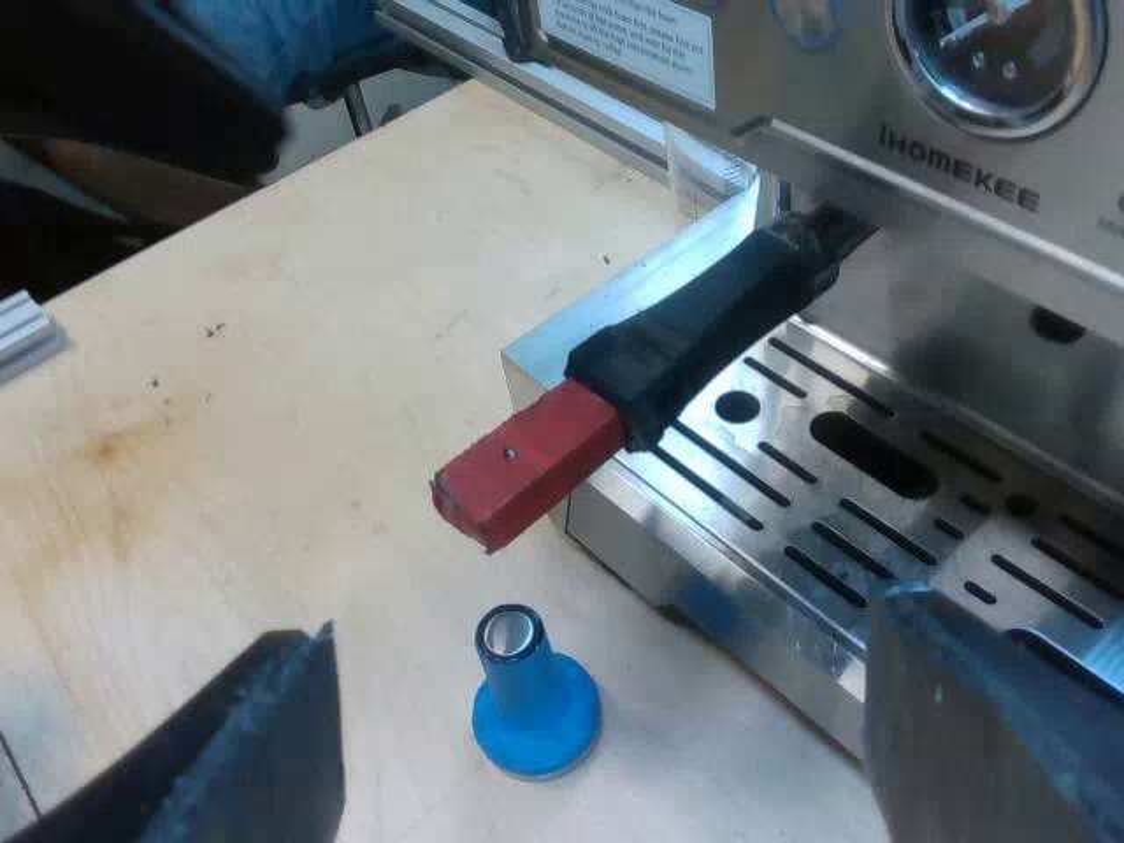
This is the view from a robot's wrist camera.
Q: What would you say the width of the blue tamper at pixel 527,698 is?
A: 4.9 cm
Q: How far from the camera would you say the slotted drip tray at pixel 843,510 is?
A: 41.2 cm
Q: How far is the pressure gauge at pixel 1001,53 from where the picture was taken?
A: 20.8 cm
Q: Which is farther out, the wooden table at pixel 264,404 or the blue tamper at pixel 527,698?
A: The wooden table
